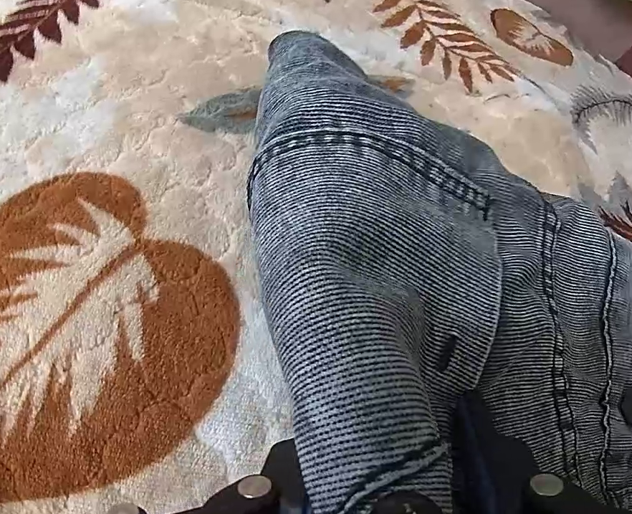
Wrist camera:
For the spot at [386, 505] versus the spot at [192, 480], the deeper object is the spot at [192, 480].
Measured from the camera, the spot at [92, 373] is 12.5 centimetres away.
From where the picture was taken, the spot at [401, 156] is about 13.2 centimetres away.
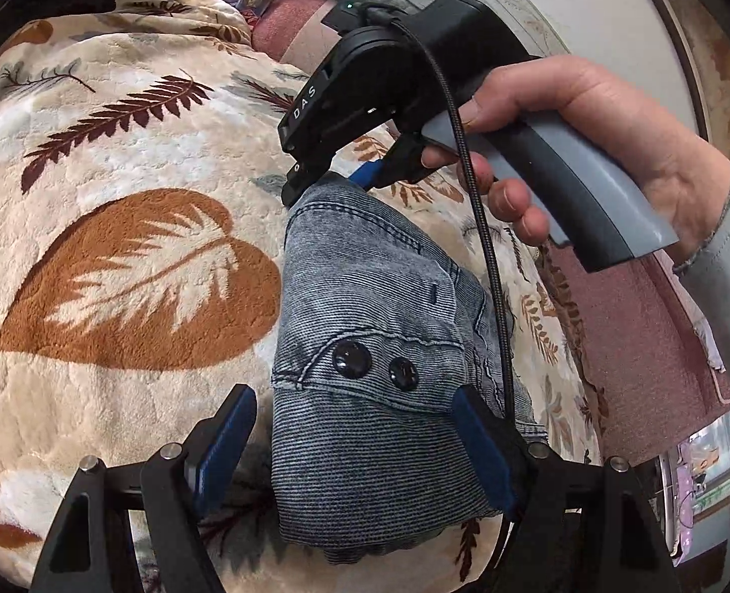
For the spot at [278, 144] versus the spot at [346, 52], the deeper object is the spot at [278, 144].
Measured from the camera, the spot at [345, 85] is 11.6 centimetres away.
From where the picture was taken, the spot at [592, 208] is about 8.5 centimetres away.
